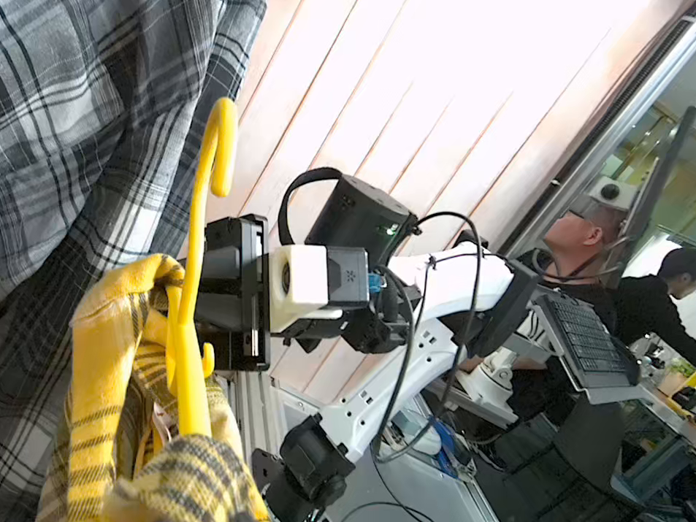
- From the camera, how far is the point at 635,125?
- ~88.4 centimetres
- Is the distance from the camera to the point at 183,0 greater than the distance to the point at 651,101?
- no
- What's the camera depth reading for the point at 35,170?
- ~25.1 centimetres
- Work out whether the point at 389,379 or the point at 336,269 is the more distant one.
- the point at 389,379
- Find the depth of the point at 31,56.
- ~21.4 centimetres
